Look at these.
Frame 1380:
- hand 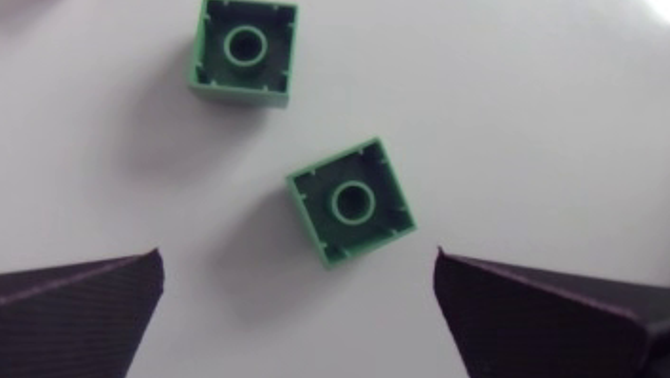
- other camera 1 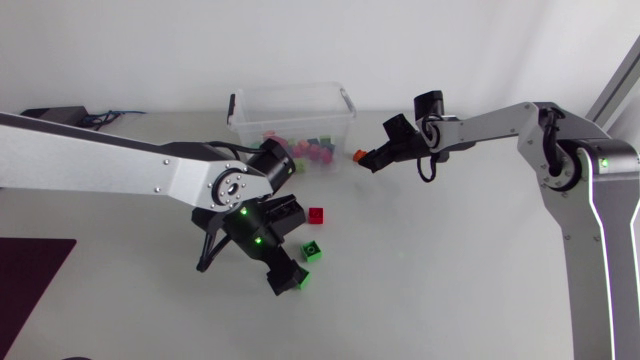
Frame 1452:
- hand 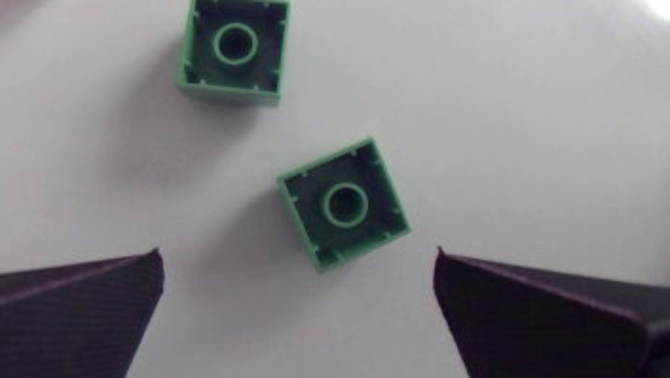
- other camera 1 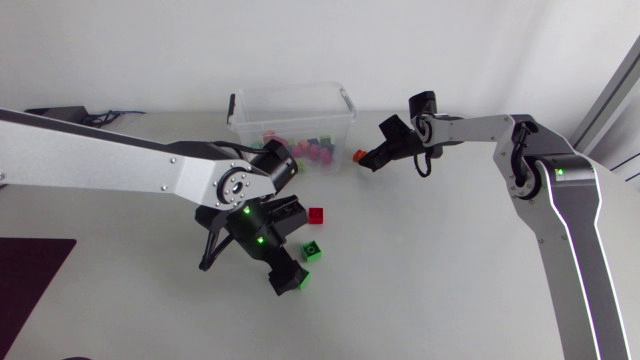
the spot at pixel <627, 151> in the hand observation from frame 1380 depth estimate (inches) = 7
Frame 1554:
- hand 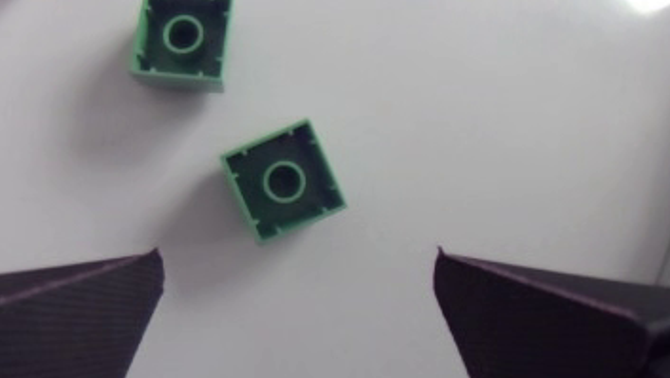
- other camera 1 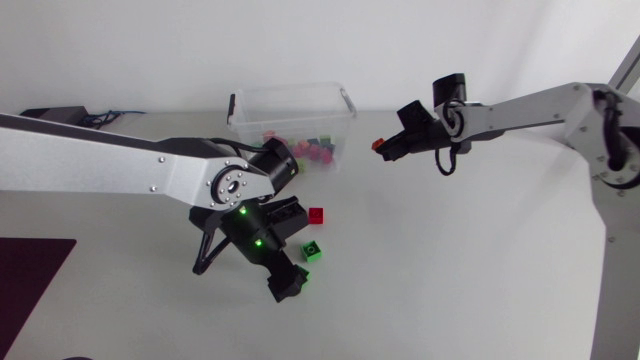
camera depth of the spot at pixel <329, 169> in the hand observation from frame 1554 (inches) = 5
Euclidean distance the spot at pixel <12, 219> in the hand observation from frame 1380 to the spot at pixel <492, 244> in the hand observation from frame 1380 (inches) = 7
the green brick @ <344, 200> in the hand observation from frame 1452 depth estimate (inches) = 5
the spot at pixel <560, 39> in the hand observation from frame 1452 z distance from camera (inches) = 7
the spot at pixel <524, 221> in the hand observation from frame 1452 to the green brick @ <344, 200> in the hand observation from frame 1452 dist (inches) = 3
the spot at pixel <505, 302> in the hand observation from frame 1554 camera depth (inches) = 3
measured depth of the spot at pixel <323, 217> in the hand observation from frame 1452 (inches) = 5
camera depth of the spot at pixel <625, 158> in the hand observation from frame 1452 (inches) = 7
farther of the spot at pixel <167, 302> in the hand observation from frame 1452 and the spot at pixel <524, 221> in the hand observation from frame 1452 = spot at pixel <524, 221> in the hand observation from frame 1452
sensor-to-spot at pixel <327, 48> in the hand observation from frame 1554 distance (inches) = 6
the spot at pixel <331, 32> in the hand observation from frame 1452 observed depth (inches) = 6
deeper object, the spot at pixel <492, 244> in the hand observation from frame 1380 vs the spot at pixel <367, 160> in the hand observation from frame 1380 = spot at pixel <492, 244> in the hand observation from frame 1380
